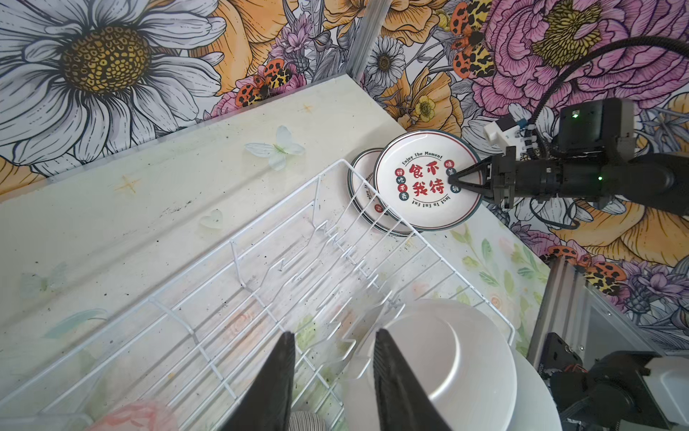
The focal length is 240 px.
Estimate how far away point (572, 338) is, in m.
0.487
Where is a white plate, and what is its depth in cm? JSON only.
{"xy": [427, 154], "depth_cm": 49.7}
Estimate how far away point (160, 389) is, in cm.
28.0
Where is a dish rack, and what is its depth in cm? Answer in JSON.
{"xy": [309, 273], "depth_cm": 39.5}
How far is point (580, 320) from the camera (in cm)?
51.7
